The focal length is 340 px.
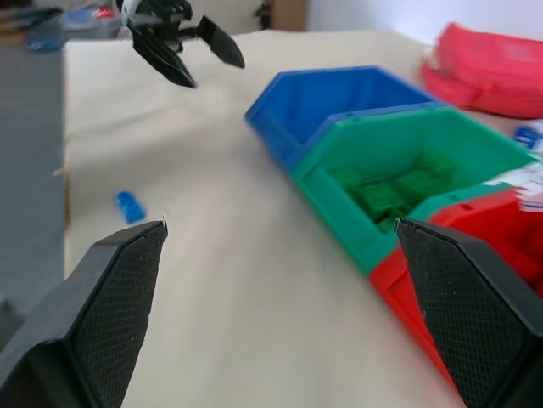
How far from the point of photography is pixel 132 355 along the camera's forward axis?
7.6 cm

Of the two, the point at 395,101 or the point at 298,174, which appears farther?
the point at 395,101

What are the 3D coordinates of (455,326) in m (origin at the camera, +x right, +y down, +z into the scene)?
(0.041, 0.027, 0.073)

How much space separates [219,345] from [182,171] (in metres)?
0.189

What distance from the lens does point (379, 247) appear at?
228 mm

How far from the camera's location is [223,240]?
0.275 meters

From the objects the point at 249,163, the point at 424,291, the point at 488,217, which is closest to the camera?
the point at 424,291

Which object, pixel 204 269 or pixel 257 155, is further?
pixel 257 155

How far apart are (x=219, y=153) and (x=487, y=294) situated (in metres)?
0.330

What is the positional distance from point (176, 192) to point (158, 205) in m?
0.023

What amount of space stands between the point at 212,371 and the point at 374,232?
137 mm

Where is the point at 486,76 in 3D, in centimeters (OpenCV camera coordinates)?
(31.5, -18.1, 47.9)

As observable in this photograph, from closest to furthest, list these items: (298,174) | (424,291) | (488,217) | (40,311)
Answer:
(40,311) → (424,291) → (488,217) → (298,174)

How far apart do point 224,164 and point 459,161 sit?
0.760 feet

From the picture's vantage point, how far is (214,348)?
0.679 ft

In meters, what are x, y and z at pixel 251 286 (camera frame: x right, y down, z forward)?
(-0.011, 0.060, 0.244)

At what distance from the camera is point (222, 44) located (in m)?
0.372

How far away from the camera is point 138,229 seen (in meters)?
0.088

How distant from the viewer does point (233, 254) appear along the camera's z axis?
0.265m

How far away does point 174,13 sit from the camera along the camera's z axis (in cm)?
33.4

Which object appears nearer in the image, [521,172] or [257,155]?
[521,172]

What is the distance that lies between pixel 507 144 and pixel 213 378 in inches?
11.59

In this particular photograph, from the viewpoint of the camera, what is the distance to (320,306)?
235mm
